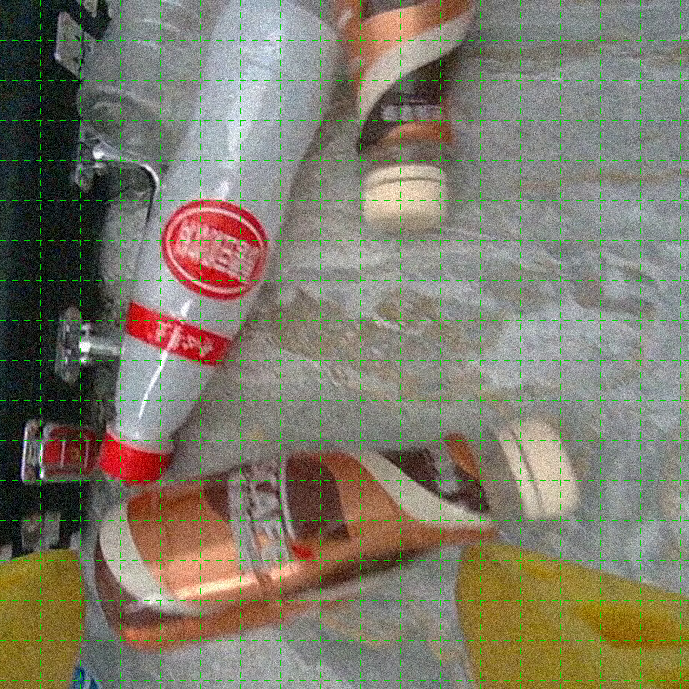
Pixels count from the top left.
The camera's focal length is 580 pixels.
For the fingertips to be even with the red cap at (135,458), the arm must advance 13.7cm.
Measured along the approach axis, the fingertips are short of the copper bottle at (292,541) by 7.3cm.
